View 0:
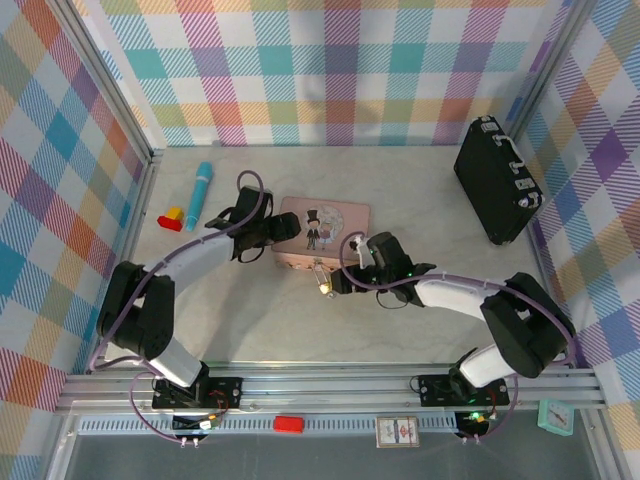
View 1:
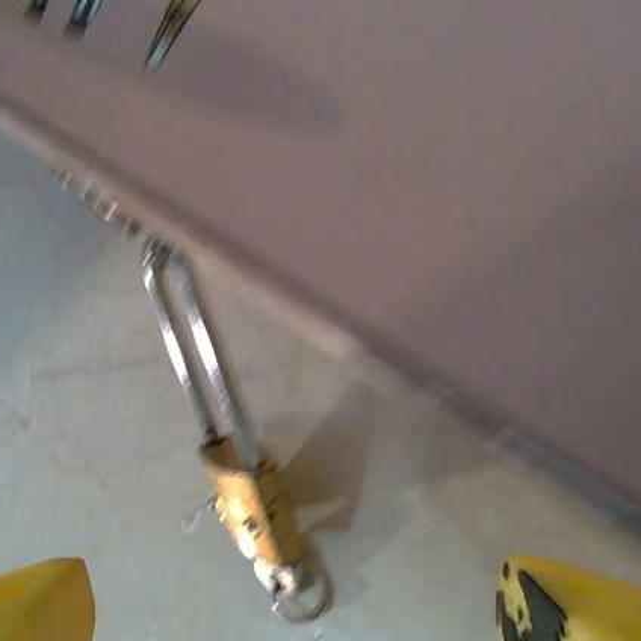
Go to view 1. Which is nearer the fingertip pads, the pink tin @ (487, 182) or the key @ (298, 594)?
It's the key.

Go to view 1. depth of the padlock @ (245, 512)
The padlock @ (245, 512) sits about 148 millimeters away.

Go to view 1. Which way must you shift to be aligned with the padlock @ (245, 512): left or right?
Easy: left.

